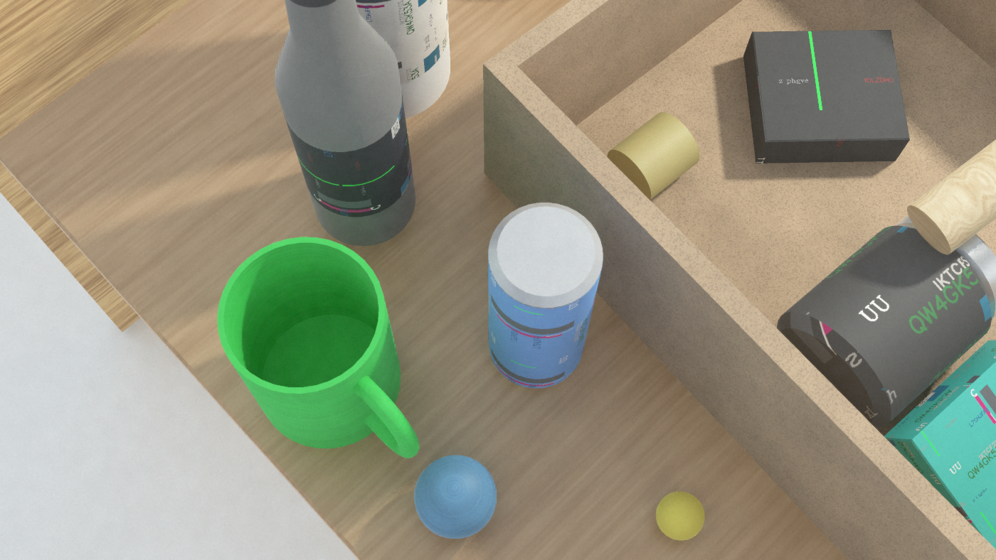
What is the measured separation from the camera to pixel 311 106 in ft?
1.797

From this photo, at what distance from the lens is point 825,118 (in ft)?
2.238

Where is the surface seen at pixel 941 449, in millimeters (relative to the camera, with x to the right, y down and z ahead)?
(223, 85, 590)

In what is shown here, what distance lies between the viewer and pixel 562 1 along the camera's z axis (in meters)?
0.749

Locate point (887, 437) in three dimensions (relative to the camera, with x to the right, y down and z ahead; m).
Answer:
(0.202, 0.082, 0.609)

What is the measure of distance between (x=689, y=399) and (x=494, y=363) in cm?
11.0

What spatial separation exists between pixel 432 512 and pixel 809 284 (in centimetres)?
25.4

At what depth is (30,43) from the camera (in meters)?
1.024

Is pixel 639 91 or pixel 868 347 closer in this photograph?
pixel 868 347

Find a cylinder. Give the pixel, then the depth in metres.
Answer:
(656,153), 0.663 metres

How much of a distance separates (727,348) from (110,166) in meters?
0.382

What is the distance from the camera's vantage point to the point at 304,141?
578 mm

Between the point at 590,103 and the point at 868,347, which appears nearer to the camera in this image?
the point at 868,347

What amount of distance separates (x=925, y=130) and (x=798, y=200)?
9.5 centimetres

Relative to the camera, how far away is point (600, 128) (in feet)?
2.331

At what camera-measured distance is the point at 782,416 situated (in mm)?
565

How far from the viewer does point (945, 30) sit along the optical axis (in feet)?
2.422

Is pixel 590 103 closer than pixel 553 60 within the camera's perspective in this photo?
No

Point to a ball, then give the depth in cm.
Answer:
(680, 515), 60.1 cm
